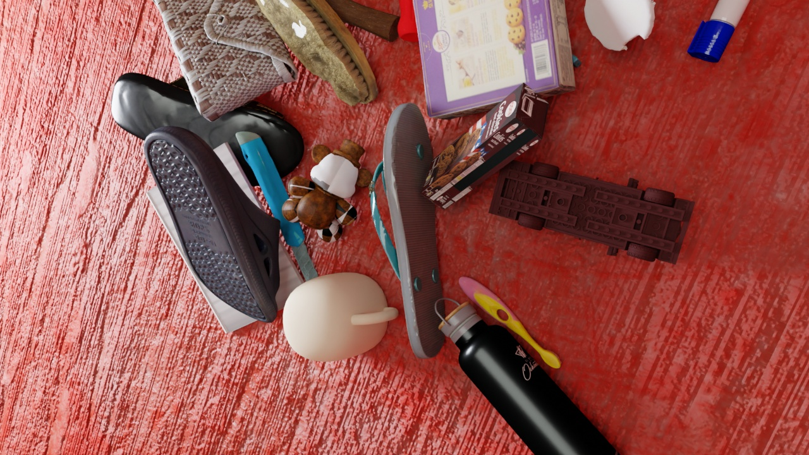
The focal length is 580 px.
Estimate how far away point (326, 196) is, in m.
0.63
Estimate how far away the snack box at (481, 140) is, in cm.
56.0
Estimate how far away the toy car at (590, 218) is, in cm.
54.2
